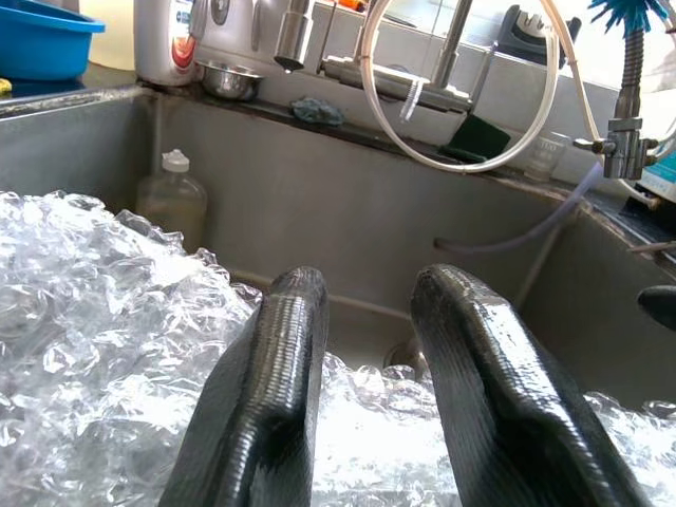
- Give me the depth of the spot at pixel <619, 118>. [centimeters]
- 37.3 centimeters
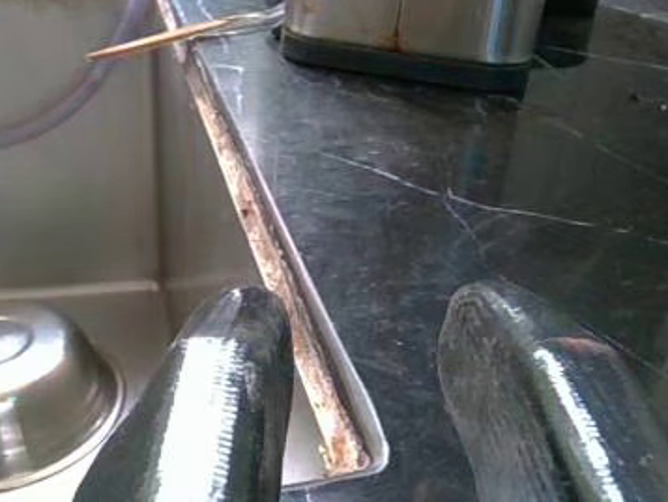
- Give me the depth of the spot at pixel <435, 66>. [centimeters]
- 31.6 centimeters
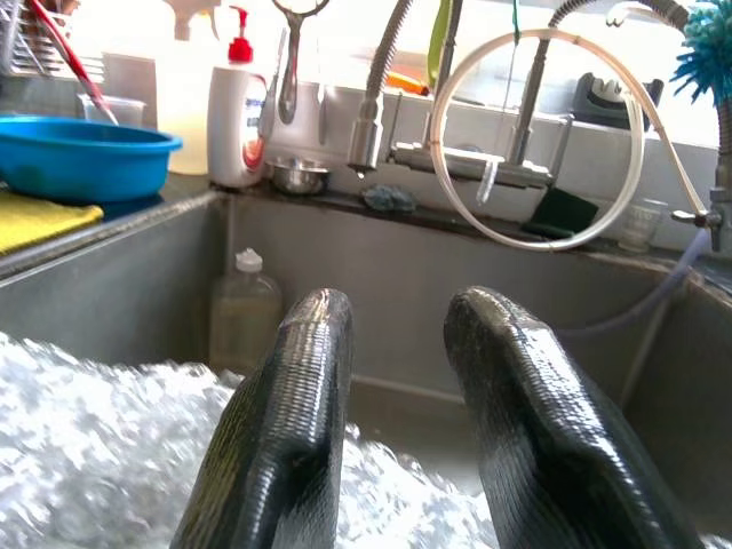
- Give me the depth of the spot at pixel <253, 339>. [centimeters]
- 55.8 centimeters
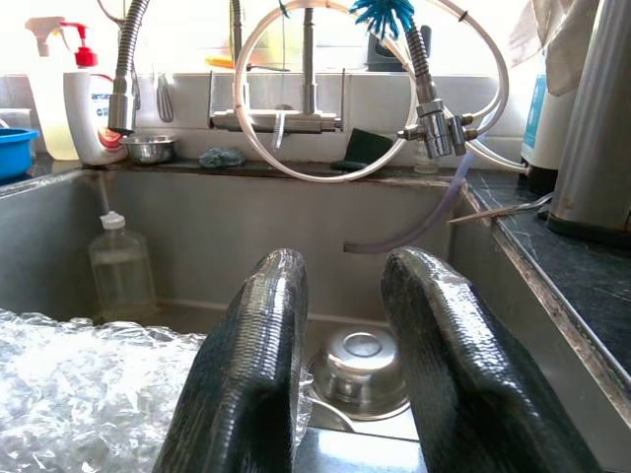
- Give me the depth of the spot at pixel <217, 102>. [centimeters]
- 56.8 centimeters
